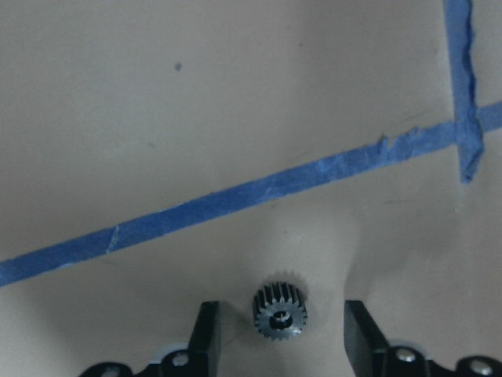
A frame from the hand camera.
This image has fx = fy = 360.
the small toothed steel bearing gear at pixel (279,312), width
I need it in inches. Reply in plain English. For the small toothed steel bearing gear at pixel (279,312), the width is 0.8in.
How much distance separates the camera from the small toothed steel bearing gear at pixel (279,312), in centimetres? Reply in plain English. From where the picture was taken, the small toothed steel bearing gear at pixel (279,312) is about 15.1cm away.
